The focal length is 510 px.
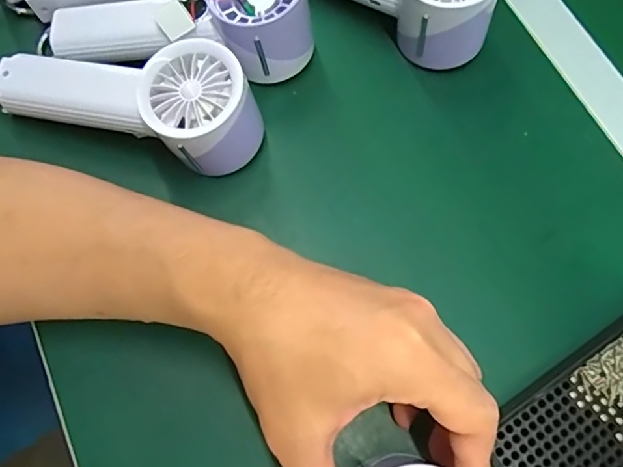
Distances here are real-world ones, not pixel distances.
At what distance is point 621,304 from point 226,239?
252 mm

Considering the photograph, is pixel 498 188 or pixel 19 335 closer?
pixel 498 188

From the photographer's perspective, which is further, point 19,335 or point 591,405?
point 19,335

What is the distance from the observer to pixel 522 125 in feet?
1.17

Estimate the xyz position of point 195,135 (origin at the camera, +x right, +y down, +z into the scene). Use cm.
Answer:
(-6.5, -5.5, 28.0)

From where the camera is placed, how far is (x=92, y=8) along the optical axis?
13.57 inches

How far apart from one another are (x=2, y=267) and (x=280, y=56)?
0.21 metres

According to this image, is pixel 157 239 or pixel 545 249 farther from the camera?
pixel 545 249

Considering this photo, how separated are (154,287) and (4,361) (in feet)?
3.19

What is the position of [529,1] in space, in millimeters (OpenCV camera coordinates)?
(153, -163, 358)

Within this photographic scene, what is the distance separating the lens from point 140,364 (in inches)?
11.67

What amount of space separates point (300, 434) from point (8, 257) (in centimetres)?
16.6

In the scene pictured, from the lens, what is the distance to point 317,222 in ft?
1.14

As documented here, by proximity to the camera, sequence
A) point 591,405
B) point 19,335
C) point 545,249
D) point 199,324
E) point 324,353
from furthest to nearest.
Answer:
point 19,335, point 545,249, point 591,405, point 199,324, point 324,353

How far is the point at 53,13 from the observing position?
0.34 m

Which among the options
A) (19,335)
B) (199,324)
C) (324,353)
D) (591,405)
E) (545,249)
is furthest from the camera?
(19,335)

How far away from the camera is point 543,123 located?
0.35 m

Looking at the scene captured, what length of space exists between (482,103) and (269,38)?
0.519ft

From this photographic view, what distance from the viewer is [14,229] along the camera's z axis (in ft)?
0.81

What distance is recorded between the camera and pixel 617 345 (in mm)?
291

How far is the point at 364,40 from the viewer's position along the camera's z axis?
36.8cm

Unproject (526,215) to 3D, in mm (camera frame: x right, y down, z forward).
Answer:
(145, -12, 344)

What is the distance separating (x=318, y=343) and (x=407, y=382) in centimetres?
3.9
